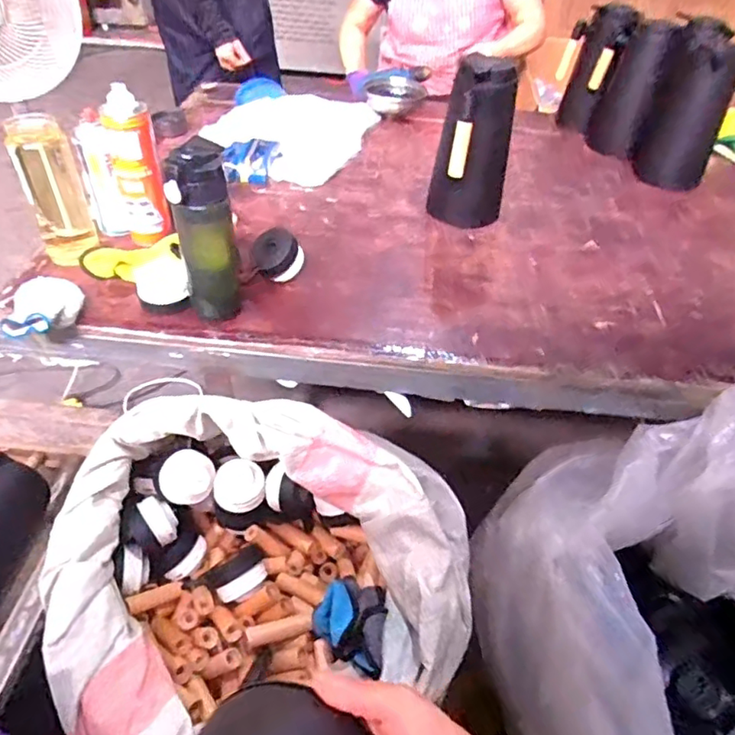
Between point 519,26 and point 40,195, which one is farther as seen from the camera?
point 519,26

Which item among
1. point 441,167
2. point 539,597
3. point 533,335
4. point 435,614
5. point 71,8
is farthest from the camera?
point 71,8

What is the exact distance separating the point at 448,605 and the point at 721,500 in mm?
332

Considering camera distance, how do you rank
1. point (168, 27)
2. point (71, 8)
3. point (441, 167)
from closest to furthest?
point (441, 167) < point (71, 8) < point (168, 27)

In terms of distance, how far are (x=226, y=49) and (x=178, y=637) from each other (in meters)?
1.507

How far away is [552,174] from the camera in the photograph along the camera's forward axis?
114.9cm

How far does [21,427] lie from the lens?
857 millimetres

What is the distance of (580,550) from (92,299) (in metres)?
0.710

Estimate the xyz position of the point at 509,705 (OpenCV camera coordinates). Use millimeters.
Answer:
(191, 456, 772)

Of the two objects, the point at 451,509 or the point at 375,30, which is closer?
the point at 451,509

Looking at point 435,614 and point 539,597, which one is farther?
point 539,597

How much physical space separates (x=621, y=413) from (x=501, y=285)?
9.96 inches

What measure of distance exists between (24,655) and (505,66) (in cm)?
97.9

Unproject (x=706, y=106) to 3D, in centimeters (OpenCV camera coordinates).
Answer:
(64.5, -49.7, 109.0)

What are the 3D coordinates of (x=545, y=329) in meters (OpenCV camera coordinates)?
(0.248, -0.053, 0.797)

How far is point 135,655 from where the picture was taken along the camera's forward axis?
0.618 m

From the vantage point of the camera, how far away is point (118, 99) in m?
0.773

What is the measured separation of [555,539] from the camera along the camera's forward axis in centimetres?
72.0

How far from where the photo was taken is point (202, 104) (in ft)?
4.308

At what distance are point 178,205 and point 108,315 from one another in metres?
0.216

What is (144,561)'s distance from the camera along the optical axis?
0.722 meters

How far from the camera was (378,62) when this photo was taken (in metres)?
1.724

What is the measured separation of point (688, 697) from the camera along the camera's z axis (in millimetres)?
776
